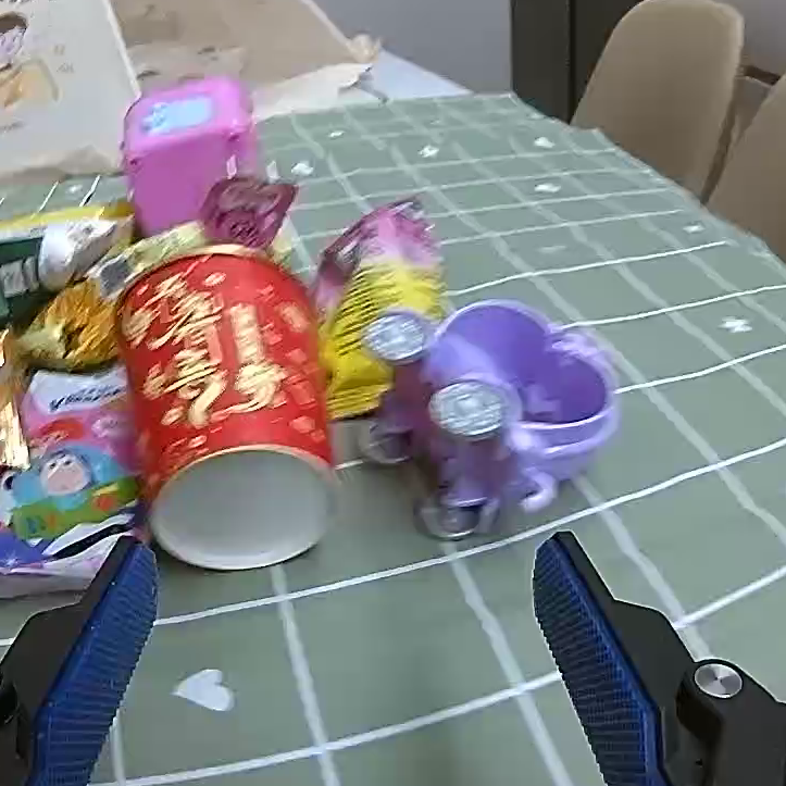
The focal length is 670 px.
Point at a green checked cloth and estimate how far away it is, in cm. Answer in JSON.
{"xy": [345, 734], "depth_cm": 14.4}
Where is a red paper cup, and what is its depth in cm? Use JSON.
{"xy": [225, 386], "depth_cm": 17.1}
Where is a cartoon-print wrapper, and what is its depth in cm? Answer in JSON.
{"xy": [51, 506], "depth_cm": 18.9}
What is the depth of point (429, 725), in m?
0.144
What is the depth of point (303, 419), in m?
0.174
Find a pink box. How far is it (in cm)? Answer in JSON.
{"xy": [187, 147], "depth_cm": 33.4}
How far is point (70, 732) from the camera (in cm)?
7.4
